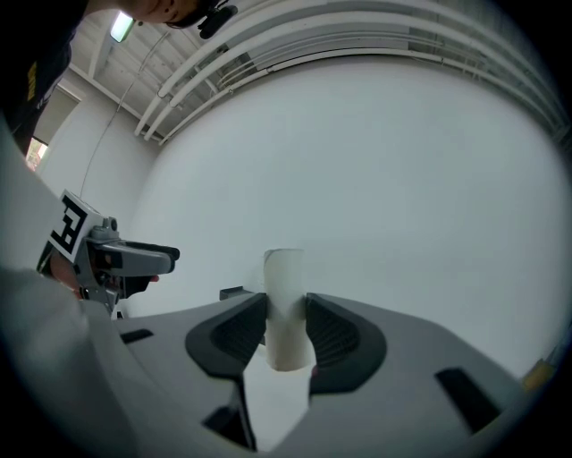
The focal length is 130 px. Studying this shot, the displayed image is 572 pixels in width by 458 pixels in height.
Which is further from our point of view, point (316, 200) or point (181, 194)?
point (181, 194)

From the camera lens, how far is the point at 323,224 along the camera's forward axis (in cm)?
31.4

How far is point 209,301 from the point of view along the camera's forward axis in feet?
1.25

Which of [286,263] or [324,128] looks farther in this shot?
[324,128]

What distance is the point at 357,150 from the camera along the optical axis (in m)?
0.33

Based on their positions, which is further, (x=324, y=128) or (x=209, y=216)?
(x=209, y=216)

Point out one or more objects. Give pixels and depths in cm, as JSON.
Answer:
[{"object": "pale cardboard tube", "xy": [286, 305], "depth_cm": 10.2}]

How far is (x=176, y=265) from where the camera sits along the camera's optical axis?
49.8 cm

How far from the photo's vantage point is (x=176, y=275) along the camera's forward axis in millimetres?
483

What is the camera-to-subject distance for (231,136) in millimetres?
590

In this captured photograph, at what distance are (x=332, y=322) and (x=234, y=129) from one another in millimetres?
850

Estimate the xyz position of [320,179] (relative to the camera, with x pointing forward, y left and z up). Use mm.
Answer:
(348, -95, 127)

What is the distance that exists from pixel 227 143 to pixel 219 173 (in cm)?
19.8

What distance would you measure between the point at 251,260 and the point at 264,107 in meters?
0.76

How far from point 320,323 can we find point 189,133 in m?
1.61

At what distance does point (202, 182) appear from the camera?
566 mm

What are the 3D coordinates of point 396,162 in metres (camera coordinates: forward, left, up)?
(0.280, -0.298, 0.171)

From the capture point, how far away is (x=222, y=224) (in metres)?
0.44
